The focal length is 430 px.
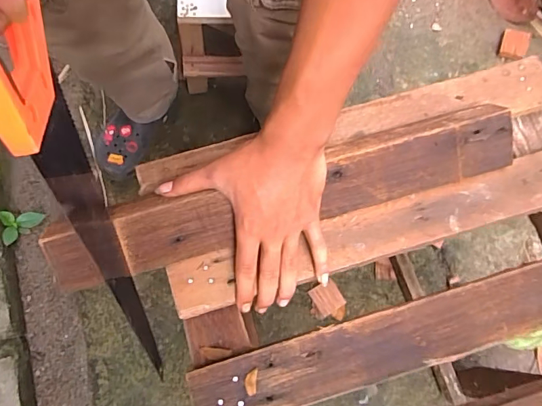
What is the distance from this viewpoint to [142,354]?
31.82 inches

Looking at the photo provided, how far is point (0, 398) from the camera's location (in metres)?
0.717

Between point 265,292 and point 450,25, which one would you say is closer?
point 265,292

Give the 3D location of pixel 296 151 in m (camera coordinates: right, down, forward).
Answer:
(0.021, -0.043, 0.364)

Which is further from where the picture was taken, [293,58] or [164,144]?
[164,144]

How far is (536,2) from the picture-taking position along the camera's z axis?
103.7 centimetres

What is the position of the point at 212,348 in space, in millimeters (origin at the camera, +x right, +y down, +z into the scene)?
(-57, 142, 419)

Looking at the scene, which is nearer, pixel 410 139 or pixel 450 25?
pixel 410 139

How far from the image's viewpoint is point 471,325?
0.422 metres

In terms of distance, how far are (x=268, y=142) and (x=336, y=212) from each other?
4.35 inches

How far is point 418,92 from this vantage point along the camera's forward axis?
0.484m

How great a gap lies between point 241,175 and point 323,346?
0.178 metres

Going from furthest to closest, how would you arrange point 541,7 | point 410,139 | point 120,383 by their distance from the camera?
point 541,7
point 120,383
point 410,139

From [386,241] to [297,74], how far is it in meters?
0.201

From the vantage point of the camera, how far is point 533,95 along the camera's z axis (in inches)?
18.98

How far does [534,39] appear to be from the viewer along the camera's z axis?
41.25 inches

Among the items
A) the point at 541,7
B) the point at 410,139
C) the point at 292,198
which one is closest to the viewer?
the point at 292,198

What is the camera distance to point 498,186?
0.455 m

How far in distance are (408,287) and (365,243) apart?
44.0 cm

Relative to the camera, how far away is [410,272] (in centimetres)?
83.0

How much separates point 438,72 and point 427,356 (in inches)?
30.64

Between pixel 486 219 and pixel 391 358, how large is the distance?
17.3 cm

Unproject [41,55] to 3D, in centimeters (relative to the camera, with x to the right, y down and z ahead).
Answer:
(-14.5, -9.4, 27.0)
